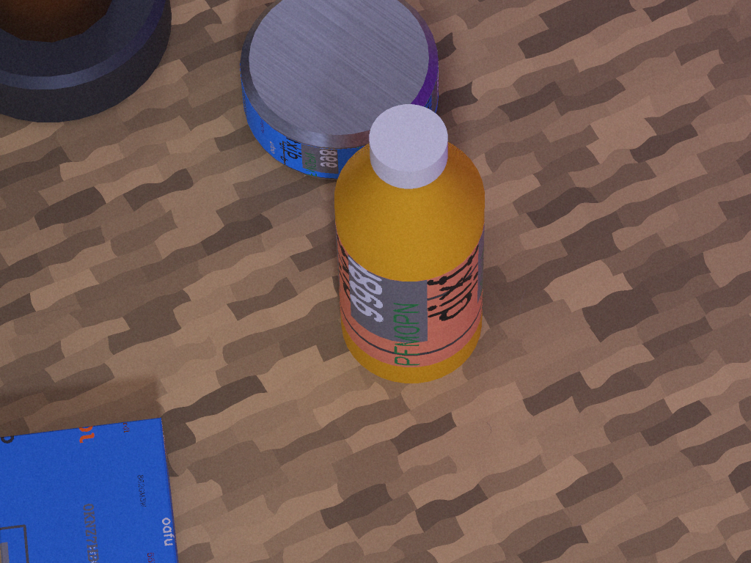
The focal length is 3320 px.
the bottle at 410,249 distance from viewpoint: 1.29 m
point 729,556 / the bottle at 410,249 distance: 0.19 m
point 1,525 camera depth: 1.32 m
